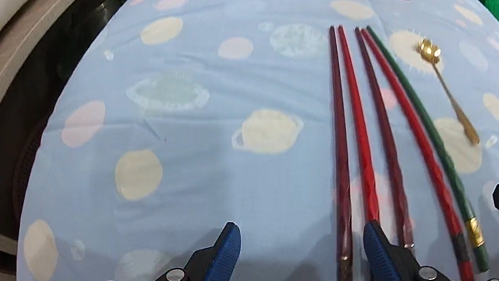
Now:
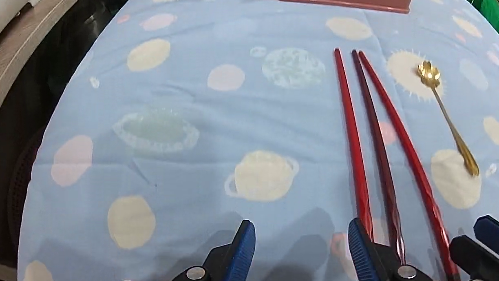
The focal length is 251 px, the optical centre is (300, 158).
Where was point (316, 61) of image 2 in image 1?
[320, 36]
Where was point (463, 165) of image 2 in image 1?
[463, 133]
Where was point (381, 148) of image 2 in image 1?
[382, 111]
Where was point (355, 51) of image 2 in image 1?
[358, 28]
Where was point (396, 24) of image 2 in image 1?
[398, 7]
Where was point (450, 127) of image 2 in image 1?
[450, 99]
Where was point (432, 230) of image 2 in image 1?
[434, 188]
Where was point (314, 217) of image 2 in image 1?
[318, 169]
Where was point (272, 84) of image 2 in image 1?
[279, 54]
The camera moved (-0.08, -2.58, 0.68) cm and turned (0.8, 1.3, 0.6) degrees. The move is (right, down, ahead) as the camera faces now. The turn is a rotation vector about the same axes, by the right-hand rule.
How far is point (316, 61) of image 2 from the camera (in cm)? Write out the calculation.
Same point in image 1: (320, 36)
Lens distortion: too large to triangulate
Depth by eye ≈ 20.5 cm
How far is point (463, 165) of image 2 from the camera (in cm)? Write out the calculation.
Same point in image 1: (463, 133)
Lens distortion: too large to triangulate
Depth by eye ≈ 17.5 cm
